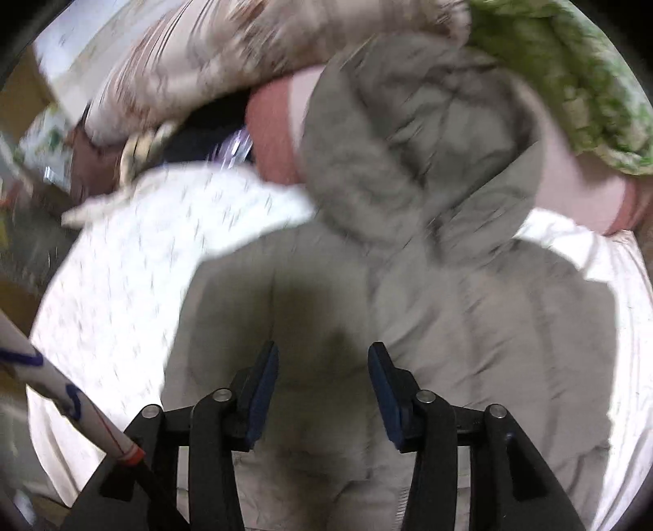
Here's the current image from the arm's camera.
Comparing the point at (355, 106) and the point at (401, 125), the smaller distance from the camera belongs to the point at (355, 106).
Looking through the camera, the hood at (412, 135) is about 25.5 cm away.
A straight line from the point at (355, 106) to the hood at (412, 135) would be 9.0 cm long.
The estimated depth of the point at (311, 109) from the camera is 23.0 cm.
The camera is separated from the point at (500, 328) by 21.6 cm.
Looking through the camera, the point at (360, 145) is about 23.1 cm away.
